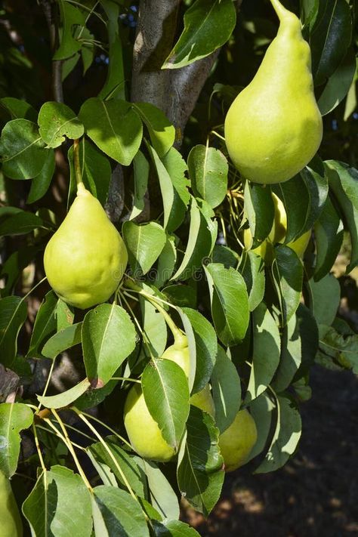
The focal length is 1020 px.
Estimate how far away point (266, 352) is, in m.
0.89
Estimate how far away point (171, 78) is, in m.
0.89
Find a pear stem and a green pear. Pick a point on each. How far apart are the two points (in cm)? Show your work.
Pear stem: pixel (77, 162), depth ≈ 79.1 cm
Green pear: pixel (84, 254), depth ≈ 75.6 cm
Difference in the image plane ≈ 7.2 cm
Depth difference = 79.1 - 75.6 = 3.5 cm
Straight-line distance = √(difference in the image plane² + depth difference²) = √(7.2² + 3.5²) = 8.0 cm
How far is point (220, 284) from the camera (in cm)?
82.2
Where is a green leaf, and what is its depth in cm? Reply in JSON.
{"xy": [200, 463], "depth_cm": 80.4}
